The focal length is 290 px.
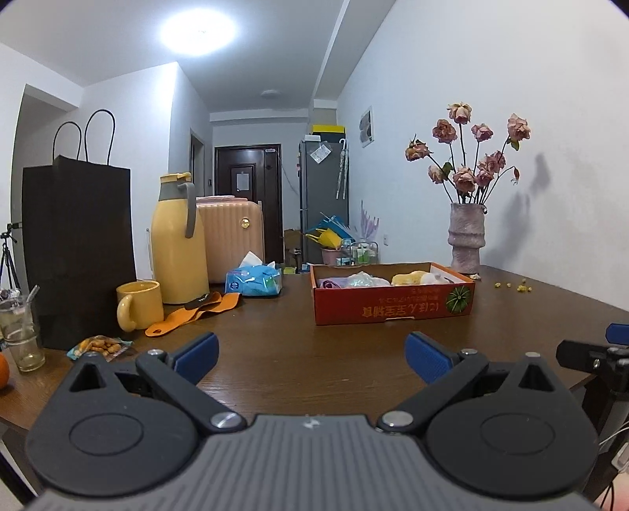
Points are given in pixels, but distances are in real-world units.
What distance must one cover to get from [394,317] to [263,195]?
4.60 meters

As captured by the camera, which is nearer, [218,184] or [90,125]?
[90,125]

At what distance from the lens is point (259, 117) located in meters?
4.36

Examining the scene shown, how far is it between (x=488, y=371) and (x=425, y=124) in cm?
169.9

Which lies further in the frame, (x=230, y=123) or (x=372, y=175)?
(x=230, y=123)

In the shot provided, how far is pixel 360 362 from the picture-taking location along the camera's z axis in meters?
0.38

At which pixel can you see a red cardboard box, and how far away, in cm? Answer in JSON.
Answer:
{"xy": [393, 307], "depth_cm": 51.3}

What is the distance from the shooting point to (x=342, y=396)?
306 mm

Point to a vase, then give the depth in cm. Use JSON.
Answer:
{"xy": [465, 239], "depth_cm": 85.8}

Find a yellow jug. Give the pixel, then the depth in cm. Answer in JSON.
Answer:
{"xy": [179, 239], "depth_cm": 60.3}

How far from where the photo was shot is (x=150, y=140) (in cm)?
248.8

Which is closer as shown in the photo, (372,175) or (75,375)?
(75,375)

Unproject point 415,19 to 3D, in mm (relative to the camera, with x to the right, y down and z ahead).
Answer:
(625, -1486, 1251)

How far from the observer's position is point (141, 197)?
2565 mm

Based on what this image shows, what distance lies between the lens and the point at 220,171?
466.8cm

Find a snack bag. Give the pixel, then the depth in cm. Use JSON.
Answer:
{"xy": [100, 346], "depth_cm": 35.8}

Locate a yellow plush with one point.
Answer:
(409, 278)

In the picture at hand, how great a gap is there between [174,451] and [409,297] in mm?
508

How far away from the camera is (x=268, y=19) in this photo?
1.87 metres

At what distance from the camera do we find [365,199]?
106.57 inches

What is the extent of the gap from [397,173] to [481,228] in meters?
1.19

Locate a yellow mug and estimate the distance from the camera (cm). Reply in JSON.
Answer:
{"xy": [140, 304], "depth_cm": 46.6}

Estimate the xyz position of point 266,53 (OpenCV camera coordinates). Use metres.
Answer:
(-0.497, -2.218, 2.504)
